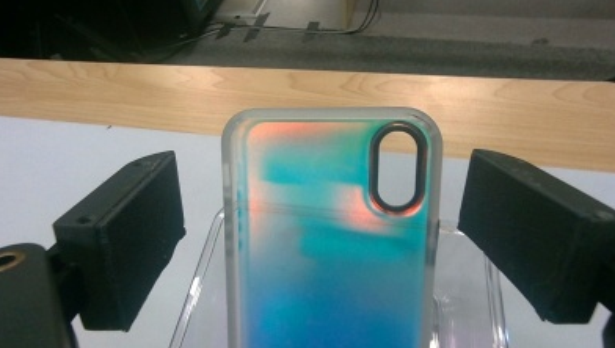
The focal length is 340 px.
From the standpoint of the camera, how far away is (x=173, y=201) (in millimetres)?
90

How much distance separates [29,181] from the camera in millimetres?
255

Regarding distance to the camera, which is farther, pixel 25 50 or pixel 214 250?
pixel 25 50

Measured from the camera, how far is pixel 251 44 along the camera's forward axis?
1607 millimetres

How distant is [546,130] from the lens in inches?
10.07

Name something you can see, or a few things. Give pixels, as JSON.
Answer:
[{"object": "shiny blue phone case", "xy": [330, 246]}, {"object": "clear holder", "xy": [469, 317]}]

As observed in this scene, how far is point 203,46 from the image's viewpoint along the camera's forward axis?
64.66 inches

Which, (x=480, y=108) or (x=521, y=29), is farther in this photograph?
(x=521, y=29)

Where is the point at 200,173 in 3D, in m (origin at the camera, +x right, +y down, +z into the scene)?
(-0.075, -0.001, 0.237)

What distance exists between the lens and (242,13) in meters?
1.741

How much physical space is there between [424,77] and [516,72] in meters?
1.316

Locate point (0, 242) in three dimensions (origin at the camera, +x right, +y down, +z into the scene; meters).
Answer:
(-0.210, 0.047, 0.226)

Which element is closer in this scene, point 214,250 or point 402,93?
point 214,250

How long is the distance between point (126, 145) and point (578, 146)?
33.5 centimetres

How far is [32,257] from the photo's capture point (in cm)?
6.2

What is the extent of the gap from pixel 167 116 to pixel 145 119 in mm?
21

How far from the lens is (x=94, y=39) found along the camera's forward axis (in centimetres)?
130.5

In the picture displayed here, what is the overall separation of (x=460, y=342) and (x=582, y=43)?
5.690 feet
